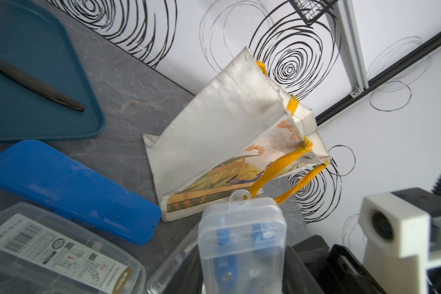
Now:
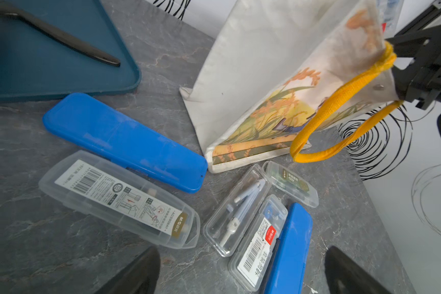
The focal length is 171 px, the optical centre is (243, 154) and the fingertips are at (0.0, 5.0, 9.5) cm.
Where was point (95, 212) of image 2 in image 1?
[24, 273]
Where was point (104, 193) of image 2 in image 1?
[40, 251]
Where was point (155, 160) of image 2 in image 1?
[105, 211]
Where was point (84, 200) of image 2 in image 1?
[14, 261]
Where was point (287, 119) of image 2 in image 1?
[239, 176]
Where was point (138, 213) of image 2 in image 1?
[78, 271]
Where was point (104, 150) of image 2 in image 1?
[50, 201]
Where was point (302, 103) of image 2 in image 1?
[251, 165]
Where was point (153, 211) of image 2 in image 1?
[95, 268]
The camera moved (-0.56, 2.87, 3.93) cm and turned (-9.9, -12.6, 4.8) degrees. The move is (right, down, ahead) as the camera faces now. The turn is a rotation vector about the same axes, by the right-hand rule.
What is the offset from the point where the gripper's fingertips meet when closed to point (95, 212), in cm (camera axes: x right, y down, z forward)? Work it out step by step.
Match in image 1: (24, 273)
Lens distortion: small
With the camera's turn undone = (24, 273) rotated by (9.9, 12.6, -4.8) degrees = (122, 228)
Shift in x = 122 − 95 = 27 px
Pixels from centre = 122 − 243 = -121 px
Depth = (focal length × move right − pixels from centre × move ahead) / shift = (171 × (-0.56) − (-121) × 3.93) / 27 = (-95.76 − (-475.53)) / 27 = 379.77 / 27 = 14.1 cm
Right of the camera ≈ -12.2 cm
Down from the camera ≈ 4.4 cm
Offset = (right, down, depth) − fingertips = (-12.2, 4.4, 14.1) − (0.0, 5.0, 9.5) = (-12.2, -0.6, 4.6) cm
Is that point where the fingertips would close? no
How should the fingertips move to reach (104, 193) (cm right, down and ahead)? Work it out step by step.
Match in image 1: (40, 251)
Lens distortion: small, but non-square pixels can throw off triangulation
Depth ≈ 15.5 cm
Right of the camera ≈ -12.6 cm
Down from the camera ≈ 3.3 cm
Offset = (right, down, depth) − fingertips = (-12.6, 3.3, 15.5) − (0.0, 5.0, 9.5) = (-12.6, -1.7, 6.0) cm
Is that point where the fingertips would close? no
